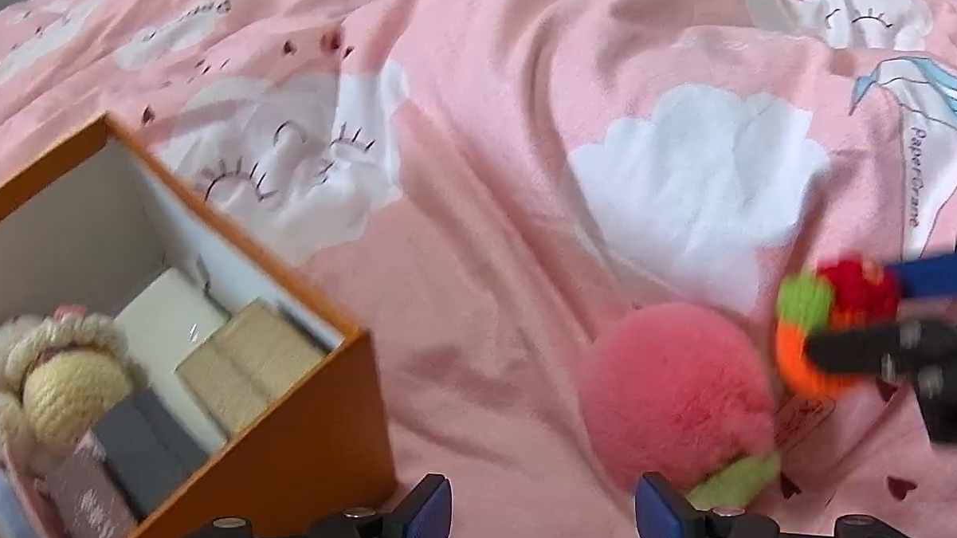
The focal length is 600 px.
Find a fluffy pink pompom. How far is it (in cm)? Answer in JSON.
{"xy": [674, 386], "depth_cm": 22.8}
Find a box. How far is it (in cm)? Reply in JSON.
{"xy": [95, 217], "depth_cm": 25.4}
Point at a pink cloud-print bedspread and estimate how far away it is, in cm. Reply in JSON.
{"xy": [524, 106], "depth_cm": 28.8}
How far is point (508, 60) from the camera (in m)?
0.30
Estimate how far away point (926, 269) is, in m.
0.18
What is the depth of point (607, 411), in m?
0.24
